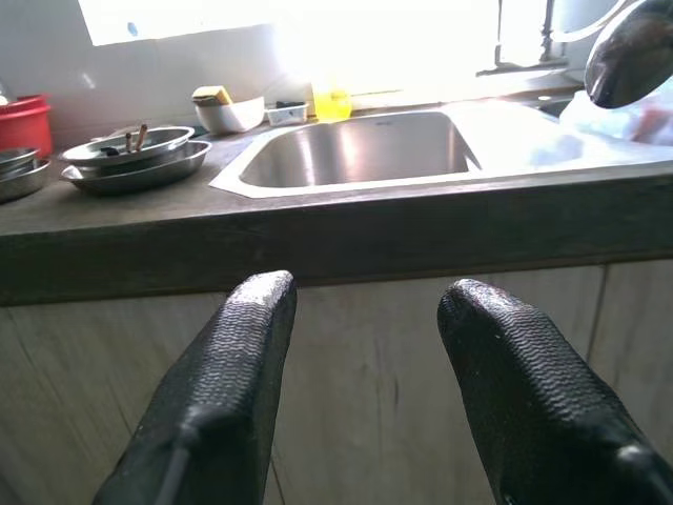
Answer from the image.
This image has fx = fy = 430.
Input: Is it pixel (516,406) or pixel (59,442) that's farther from the camera?
Output: Pixel (59,442).
Input: I want to know how far pixel (455,210) is from the camera.
Output: 38.2 cm.
Input: ok so pixel (485,203) and pixel (580,145), which one is further away from the camera in this shot
Output: Pixel (580,145).
Input: How far away from the viewer does pixel (197,192) sit?
Output: 48.0 cm.
Input: Quick one: depth of pixel (635,269)?
Output: 41.1 cm.
